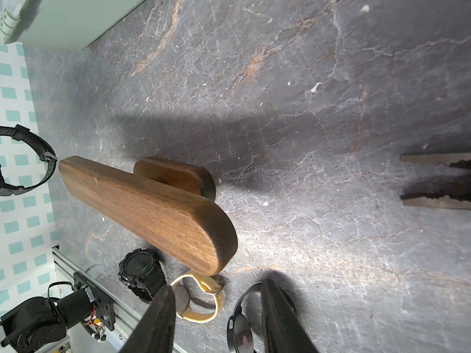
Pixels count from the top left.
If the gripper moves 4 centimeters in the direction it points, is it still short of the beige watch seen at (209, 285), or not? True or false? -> true
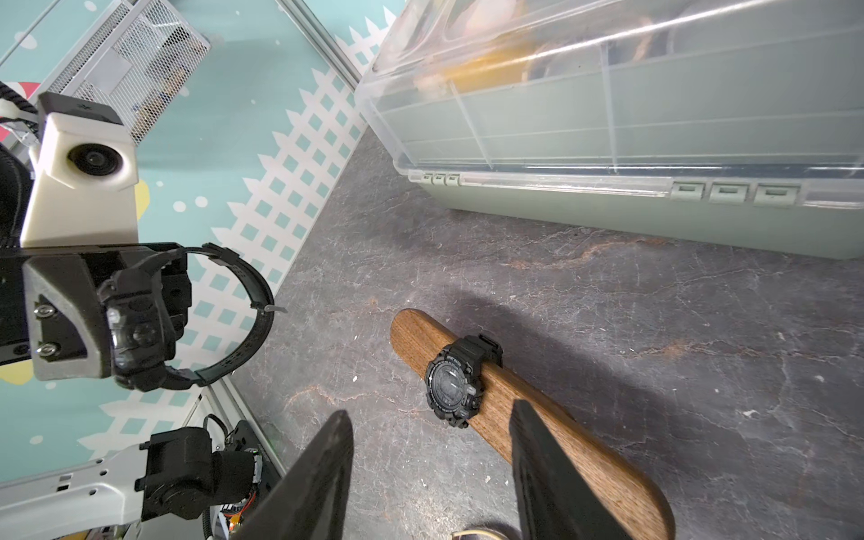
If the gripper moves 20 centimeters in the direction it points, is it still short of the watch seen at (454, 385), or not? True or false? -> false
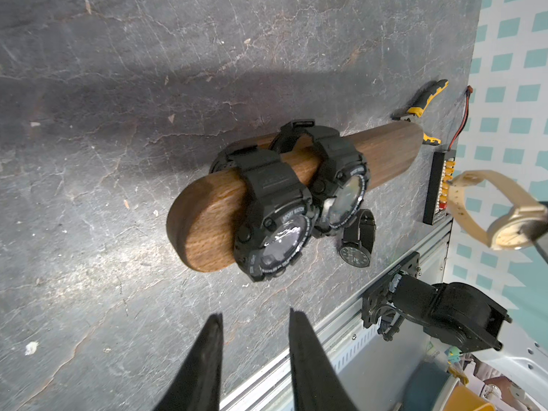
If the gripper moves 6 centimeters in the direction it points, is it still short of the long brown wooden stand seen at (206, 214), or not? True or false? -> false
